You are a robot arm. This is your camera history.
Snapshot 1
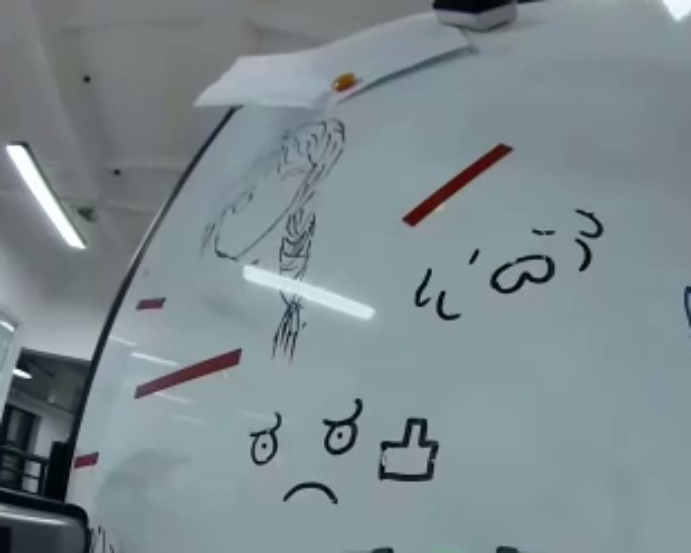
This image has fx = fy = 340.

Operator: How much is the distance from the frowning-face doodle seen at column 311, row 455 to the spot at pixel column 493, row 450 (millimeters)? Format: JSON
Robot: {"value_mm": 82}
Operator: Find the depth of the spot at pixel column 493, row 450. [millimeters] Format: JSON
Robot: {"value_mm": 100}
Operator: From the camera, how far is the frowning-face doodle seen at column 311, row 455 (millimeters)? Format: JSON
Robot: {"value_mm": 140}
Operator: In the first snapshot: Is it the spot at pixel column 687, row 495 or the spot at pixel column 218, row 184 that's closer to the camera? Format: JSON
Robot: {"value": "spot at pixel column 687, row 495"}
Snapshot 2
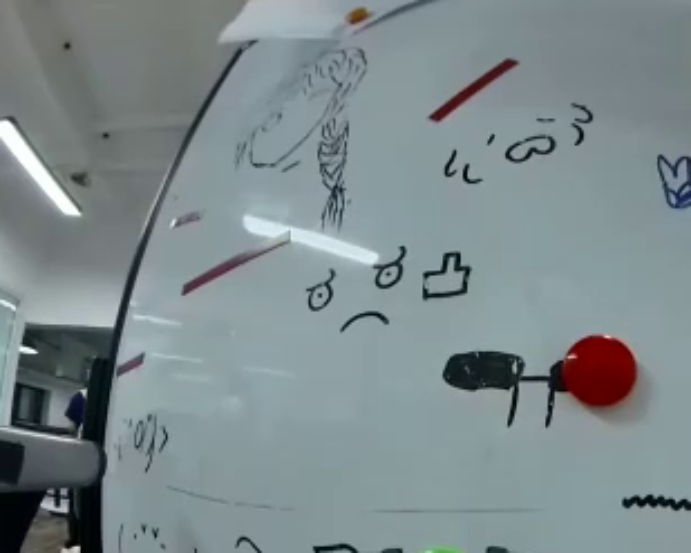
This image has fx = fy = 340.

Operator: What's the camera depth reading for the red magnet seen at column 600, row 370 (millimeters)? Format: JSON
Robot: {"value_mm": 99}
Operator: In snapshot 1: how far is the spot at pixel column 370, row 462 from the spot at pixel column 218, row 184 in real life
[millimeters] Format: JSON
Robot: {"value_mm": 372}
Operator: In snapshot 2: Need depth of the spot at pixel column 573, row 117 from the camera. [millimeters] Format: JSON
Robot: {"value_mm": 173}
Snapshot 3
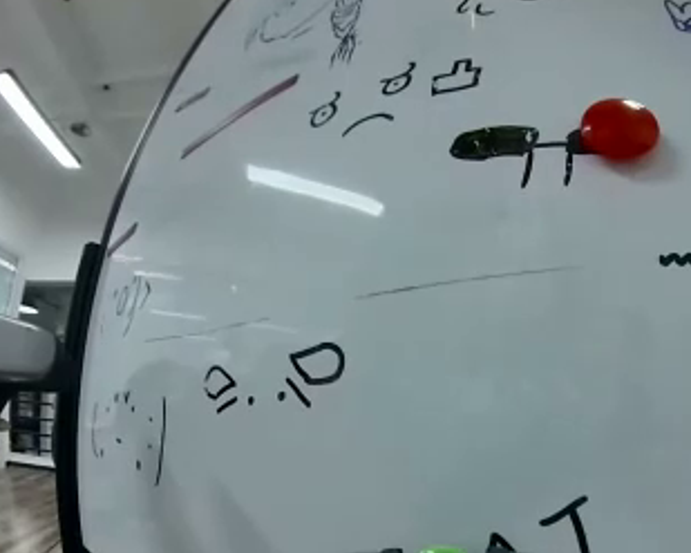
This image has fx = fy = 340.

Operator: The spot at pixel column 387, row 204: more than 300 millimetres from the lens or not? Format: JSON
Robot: {"value": false}
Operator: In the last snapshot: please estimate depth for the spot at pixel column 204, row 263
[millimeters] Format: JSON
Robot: {"value_mm": 221}
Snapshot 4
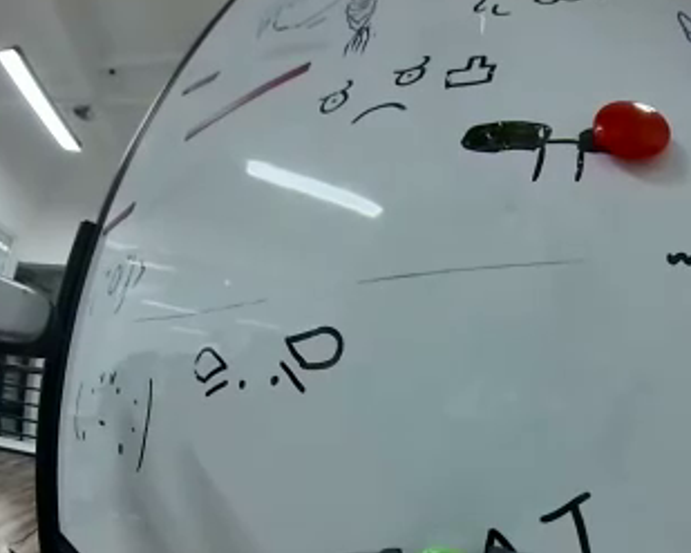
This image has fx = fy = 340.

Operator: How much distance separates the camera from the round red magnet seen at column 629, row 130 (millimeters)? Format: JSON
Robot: {"value_mm": 99}
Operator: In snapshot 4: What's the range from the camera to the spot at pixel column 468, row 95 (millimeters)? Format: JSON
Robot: {"value_mm": 156}
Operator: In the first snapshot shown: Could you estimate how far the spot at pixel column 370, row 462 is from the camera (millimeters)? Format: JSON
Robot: {"value_mm": 123}
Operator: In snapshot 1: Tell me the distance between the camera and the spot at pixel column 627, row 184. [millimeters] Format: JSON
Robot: {"value_mm": 137}
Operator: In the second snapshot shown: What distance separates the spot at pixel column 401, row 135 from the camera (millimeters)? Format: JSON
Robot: {"value_mm": 241}
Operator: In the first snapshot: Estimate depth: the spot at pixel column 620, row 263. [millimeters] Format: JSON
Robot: {"value_mm": 116}
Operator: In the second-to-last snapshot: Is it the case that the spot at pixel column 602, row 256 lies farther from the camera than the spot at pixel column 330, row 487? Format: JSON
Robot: {"value": false}
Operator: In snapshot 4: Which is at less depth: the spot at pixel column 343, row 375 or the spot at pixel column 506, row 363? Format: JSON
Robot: {"value": "spot at pixel column 506, row 363"}
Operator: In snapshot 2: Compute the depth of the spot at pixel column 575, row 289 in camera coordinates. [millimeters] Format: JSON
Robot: {"value_mm": 128}
